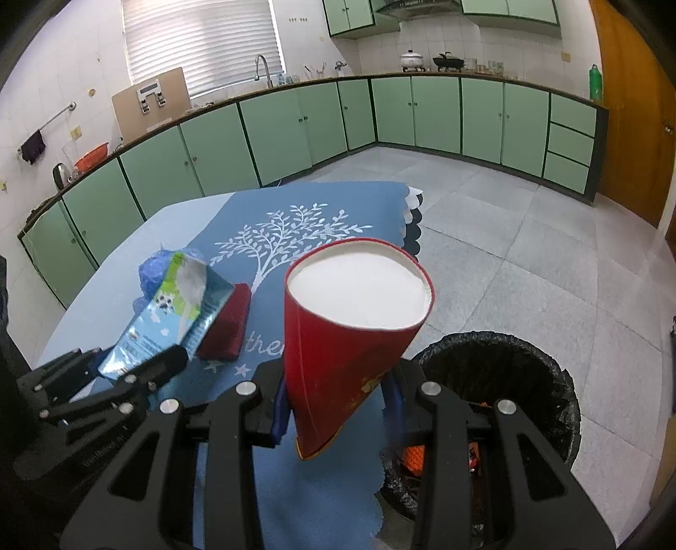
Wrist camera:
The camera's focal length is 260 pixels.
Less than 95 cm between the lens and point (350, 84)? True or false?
false
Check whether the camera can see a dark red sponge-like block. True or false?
true
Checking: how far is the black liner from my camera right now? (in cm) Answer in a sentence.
The black liner lies at roughly 37.9 cm from the camera.
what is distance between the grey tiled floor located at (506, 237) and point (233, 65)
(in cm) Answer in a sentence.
The real-world distance between the grey tiled floor located at (506, 237) and point (233, 65) is approximately 238.9 cm.
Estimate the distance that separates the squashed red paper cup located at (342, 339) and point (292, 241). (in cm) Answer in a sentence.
The distance from the squashed red paper cup located at (342, 339) to point (292, 241) is 24.9 cm.
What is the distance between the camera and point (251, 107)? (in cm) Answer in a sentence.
From the viewpoint of this photo, point (251, 107) is 141.0 cm away.
